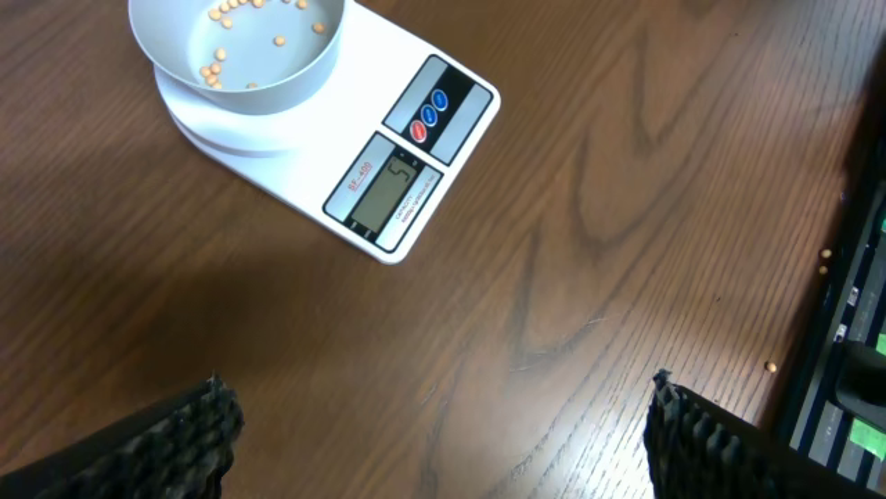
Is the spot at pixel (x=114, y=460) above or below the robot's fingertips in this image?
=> Below
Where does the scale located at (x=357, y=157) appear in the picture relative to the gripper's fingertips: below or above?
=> Above
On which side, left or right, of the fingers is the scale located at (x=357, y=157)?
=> Left
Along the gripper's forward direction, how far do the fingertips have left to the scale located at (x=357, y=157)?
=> About 0.227 m
